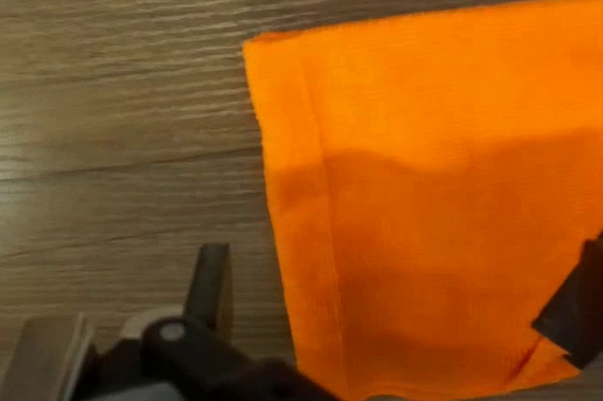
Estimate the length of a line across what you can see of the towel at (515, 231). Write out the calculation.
True span ≈ 14.0 cm
Edge pixels: (489, 7), (534, 384)
Span in the image = sqrt((534 - 489)^2 + (384 - 7)^2) = 380 px
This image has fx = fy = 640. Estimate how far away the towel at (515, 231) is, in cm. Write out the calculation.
Distance = focal length * true span / span in the image = 640 * 14.0 / 380 = 23.6 cm
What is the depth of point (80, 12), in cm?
23.4
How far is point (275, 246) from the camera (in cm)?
24.3
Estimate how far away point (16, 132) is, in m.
0.25
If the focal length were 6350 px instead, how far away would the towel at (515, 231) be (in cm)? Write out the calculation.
Distance = focal length * true span / span in the image = 6350 * 14.0 / 380 = 233.9 cm
